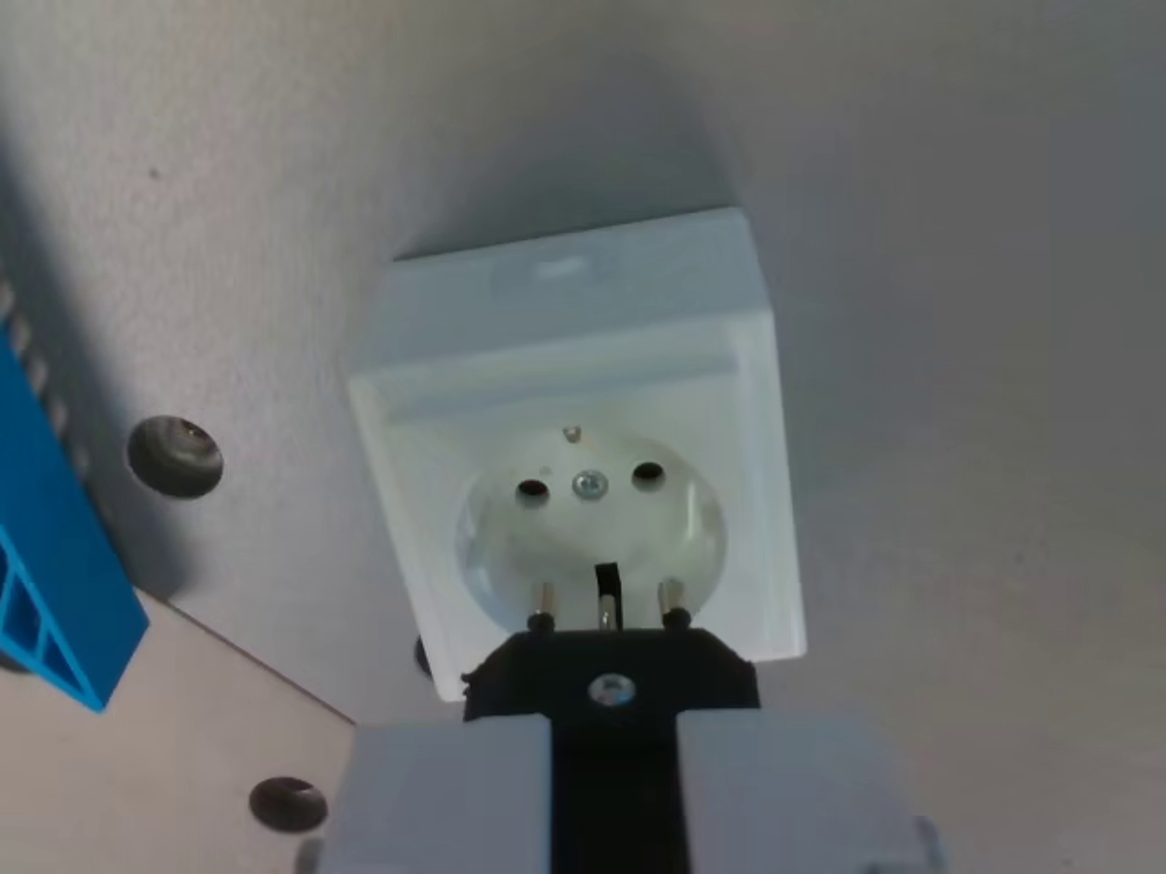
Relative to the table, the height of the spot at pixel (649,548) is 1.4 in.
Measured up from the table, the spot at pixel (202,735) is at 0.0 in.
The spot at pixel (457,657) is 1.9 in above the table.
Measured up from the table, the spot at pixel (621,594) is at 1.4 in.
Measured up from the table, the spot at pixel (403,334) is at 1.3 in.
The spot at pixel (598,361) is 1.8 in above the table.
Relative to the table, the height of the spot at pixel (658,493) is 1.3 in.
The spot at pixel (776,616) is 1.9 in above the table.
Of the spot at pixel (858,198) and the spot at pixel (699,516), the spot at pixel (699,516) is higher.
